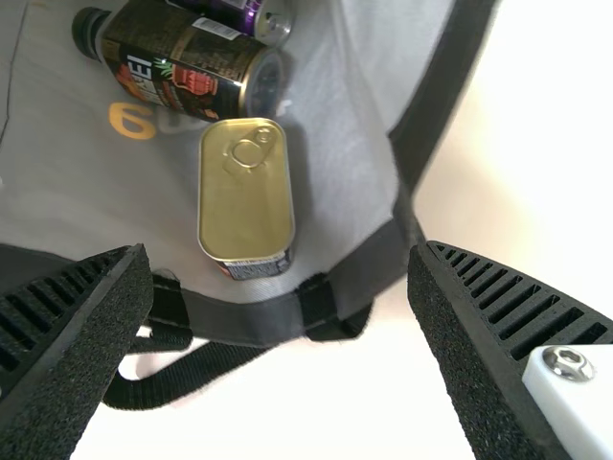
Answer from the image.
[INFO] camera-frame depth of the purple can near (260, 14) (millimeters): 280
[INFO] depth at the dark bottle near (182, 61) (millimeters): 256
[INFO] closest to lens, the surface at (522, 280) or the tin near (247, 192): surface at (522, 280)
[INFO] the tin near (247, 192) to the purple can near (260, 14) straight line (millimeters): 146
